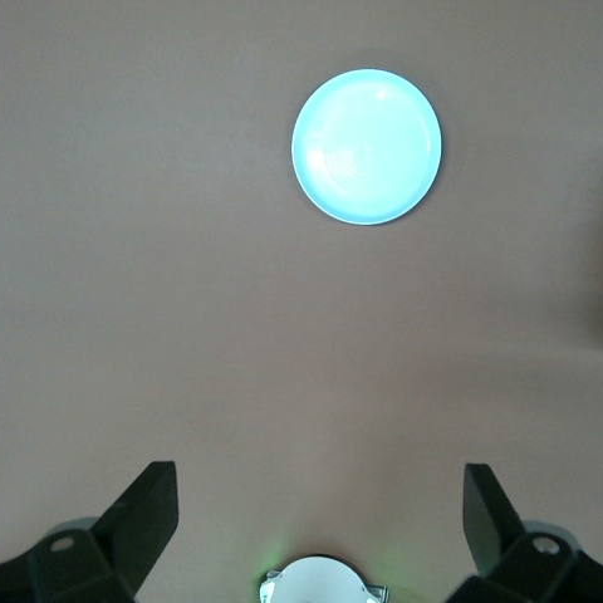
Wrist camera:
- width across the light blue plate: 184 mm
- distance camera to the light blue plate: 609 mm
